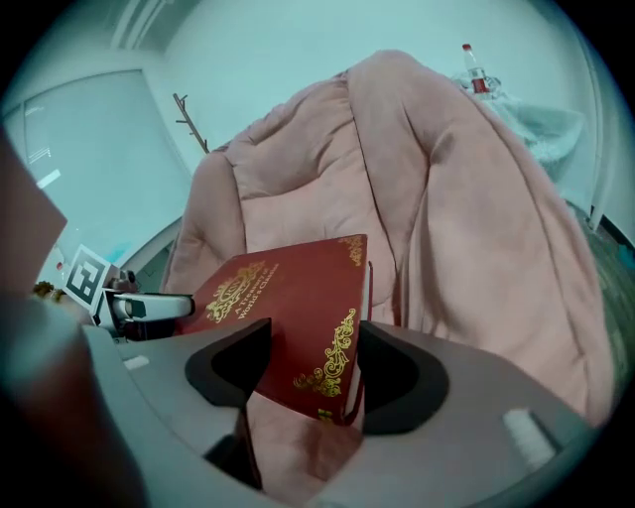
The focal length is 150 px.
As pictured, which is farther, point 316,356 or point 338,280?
point 338,280

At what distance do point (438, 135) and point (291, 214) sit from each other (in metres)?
0.299

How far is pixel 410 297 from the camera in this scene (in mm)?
148

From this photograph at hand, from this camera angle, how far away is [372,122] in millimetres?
187

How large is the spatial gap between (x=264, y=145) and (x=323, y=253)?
0.329 metres

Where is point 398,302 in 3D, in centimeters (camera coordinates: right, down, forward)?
(12.8, 8.0, 20.9)

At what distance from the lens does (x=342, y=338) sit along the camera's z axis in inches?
3.13

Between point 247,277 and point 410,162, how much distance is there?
0.234 meters

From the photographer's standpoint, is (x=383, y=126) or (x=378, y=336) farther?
(x=383, y=126)

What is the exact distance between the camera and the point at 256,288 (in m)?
0.135

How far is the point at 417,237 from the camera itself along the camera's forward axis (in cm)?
15.4

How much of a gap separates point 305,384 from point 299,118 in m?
0.402

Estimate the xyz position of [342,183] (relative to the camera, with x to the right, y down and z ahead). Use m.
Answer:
(0.051, -0.127, 0.265)

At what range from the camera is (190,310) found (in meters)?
0.137

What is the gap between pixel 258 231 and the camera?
367mm

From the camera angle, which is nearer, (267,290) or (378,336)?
(378,336)

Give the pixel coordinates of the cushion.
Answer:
(477, 218)

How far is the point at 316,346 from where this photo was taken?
0.265 ft
